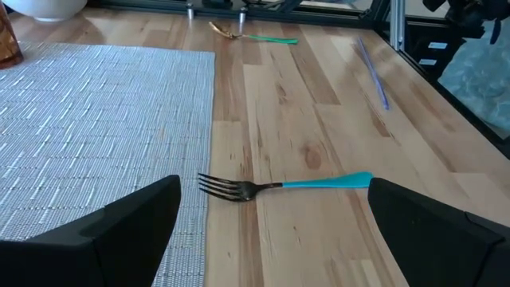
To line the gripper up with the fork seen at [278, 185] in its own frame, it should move 1.0 cm to the right and 6.3 cm down.
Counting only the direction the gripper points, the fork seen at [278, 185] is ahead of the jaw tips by 12.0 cm.
